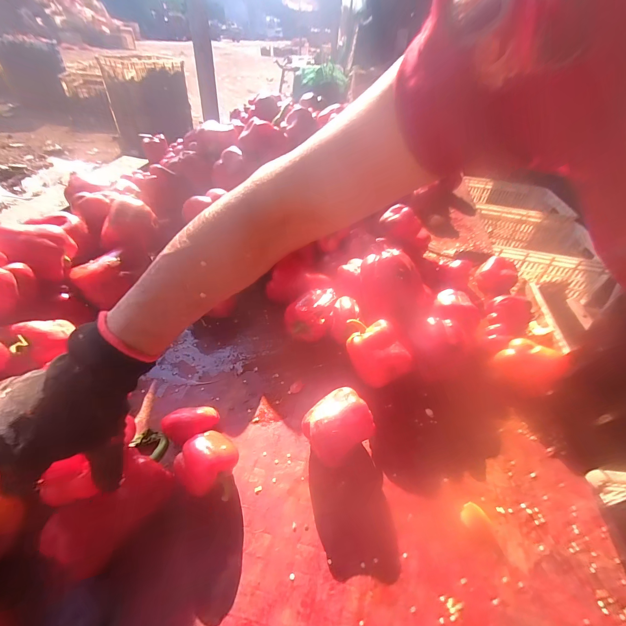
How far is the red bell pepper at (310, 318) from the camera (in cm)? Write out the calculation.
Edge pixels: (311, 290), (311, 343)
Real size ≈ 9.5 cm
Apparent size = 343 - 290 = 53 px
Focal length ≈ 310 px
Depth = focal length · real size / apparent size = 310 · 9.5 / 53 = 55.6 cm
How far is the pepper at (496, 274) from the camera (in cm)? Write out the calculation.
Edge pixels: (474, 276), (518, 276)
Real size ≈ 10.3 cm
Apparent size = 518 - 474 = 44 px
Depth = focal length · real size / apparent size = 310 · 10.3 / 44 = 72.6 cm
